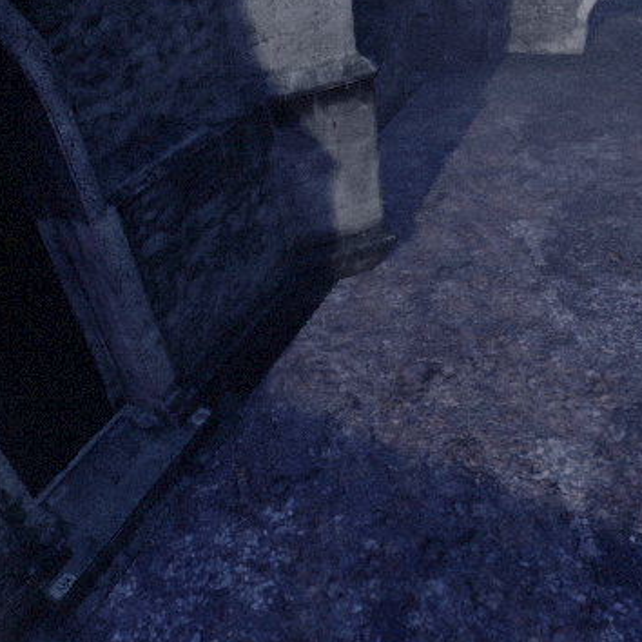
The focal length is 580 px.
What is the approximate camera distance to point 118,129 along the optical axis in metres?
4.26

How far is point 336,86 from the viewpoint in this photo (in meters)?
5.62

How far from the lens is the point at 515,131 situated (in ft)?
31.1

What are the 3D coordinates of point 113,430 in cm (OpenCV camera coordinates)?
(-195, 99, 540)

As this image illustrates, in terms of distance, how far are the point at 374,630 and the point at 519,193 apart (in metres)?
5.86

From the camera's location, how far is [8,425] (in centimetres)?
448

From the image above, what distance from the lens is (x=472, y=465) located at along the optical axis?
16.6ft

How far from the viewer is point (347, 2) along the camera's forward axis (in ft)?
17.5

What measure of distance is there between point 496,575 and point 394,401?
163cm

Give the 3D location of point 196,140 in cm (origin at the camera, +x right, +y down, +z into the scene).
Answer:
(-110, -160, 483)

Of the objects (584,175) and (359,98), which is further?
(584,175)

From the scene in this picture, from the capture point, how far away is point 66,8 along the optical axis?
357 cm

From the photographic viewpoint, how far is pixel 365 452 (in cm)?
523

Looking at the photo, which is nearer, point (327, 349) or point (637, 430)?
point (637, 430)

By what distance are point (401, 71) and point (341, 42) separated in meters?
5.29

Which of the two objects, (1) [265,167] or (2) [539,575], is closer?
(2) [539,575]

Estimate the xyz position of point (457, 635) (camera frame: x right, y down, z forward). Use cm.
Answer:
(83, 195, 416)

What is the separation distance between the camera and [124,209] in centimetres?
422

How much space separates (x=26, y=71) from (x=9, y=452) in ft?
9.78

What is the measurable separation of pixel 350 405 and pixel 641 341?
109 inches

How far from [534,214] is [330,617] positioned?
5414 mm

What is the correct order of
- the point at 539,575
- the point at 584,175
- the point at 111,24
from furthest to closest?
the point at 584,175
the point at 539,575
the point at 111,24

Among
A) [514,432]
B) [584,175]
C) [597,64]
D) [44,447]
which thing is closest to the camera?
[44,447]
